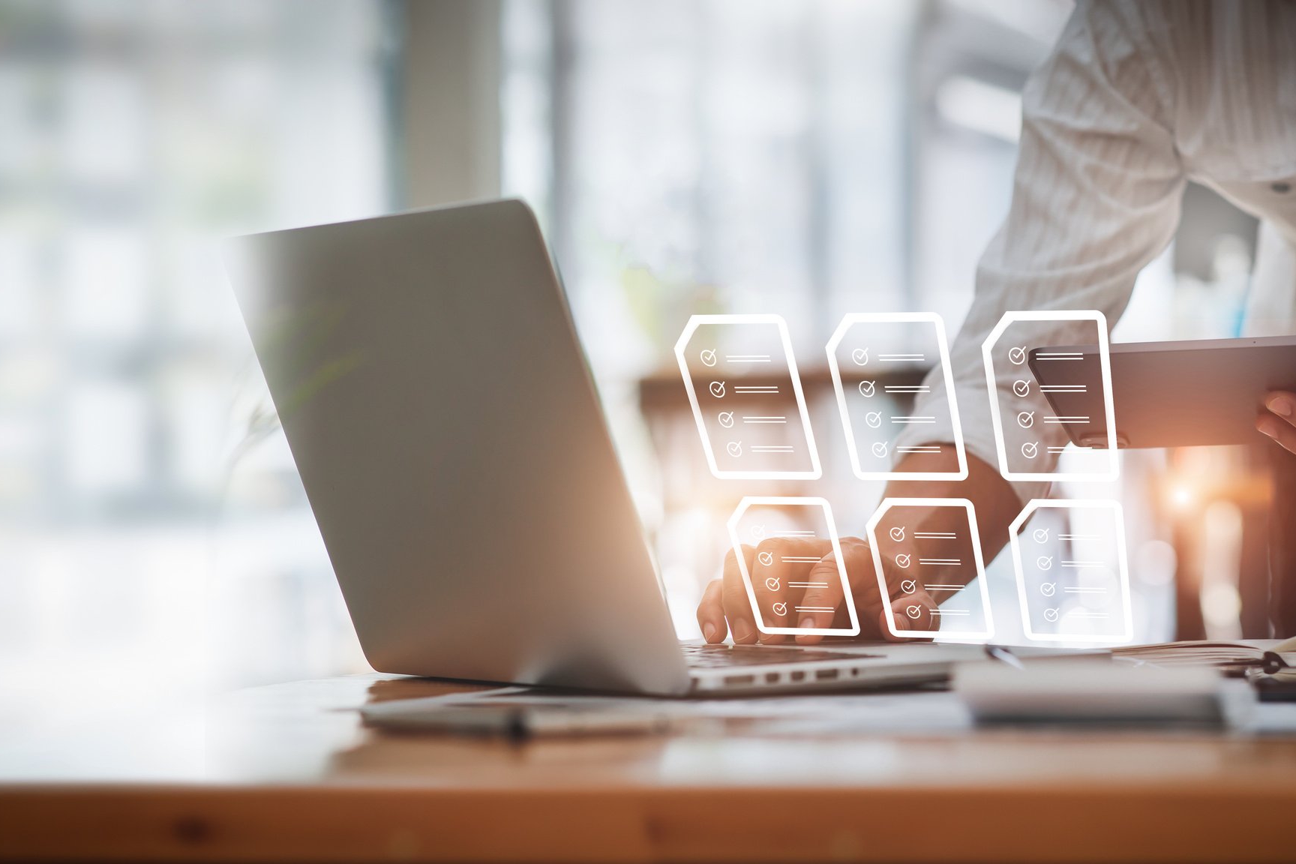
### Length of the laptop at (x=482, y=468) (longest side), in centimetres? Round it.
36cm

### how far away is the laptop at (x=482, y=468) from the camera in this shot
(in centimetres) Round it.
74cm

